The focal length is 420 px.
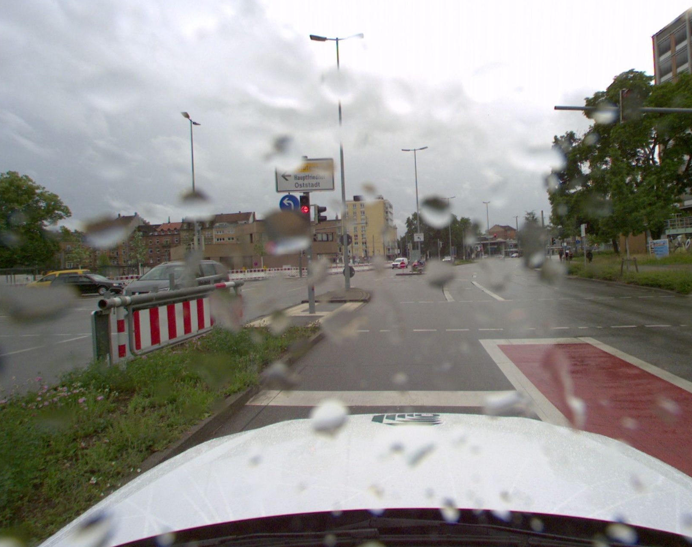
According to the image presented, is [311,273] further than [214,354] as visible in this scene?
Yes

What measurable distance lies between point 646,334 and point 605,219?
14.9 m

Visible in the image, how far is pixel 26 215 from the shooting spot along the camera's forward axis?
8347 centimetres

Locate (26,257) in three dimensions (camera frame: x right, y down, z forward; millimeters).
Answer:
(-56512, -3089, 82826)

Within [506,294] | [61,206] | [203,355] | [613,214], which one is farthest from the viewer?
[61,206]

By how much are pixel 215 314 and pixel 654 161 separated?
166 ft

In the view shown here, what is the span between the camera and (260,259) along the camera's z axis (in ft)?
196

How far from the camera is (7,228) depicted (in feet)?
271

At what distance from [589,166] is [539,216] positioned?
894 cm

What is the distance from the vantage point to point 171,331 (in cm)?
654

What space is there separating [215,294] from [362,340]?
2.87m

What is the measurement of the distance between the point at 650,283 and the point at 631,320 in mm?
9941

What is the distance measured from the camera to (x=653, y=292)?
14199mm

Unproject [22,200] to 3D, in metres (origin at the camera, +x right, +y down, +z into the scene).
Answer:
(-55.74, -12.88, 80.40)

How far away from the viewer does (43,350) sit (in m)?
8.85

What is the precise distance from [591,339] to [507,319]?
9.57 ft

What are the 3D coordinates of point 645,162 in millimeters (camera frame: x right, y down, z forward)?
(30028, -11001, 37645)

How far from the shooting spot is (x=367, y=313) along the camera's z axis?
12.1 metres

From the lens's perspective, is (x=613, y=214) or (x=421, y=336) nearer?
(x=421, y=336)

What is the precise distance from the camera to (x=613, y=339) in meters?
6.91

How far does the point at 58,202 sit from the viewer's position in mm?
83884

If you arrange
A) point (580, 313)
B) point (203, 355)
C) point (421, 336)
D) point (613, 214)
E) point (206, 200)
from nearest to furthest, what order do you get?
point (203, 355), point (421, 336), point (580, 313), point (206, 200), point (613, 214)

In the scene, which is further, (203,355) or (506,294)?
(506,294)
